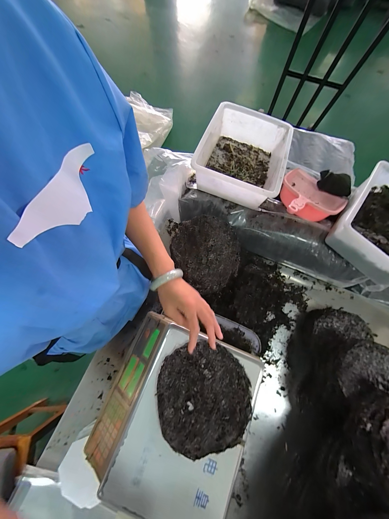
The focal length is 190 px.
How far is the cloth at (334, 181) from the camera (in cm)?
67.6
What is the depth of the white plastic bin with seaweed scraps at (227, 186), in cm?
66.9
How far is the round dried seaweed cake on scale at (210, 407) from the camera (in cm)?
39.2
